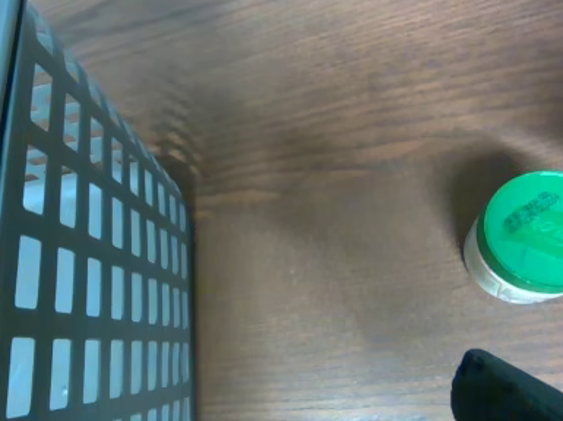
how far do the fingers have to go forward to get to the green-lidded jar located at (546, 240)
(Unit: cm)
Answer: about 14.6 centimetres
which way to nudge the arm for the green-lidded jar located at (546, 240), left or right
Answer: right
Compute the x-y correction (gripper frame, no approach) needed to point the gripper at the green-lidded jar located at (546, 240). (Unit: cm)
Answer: 17.3 centimetres right; 5.3 centimetres down
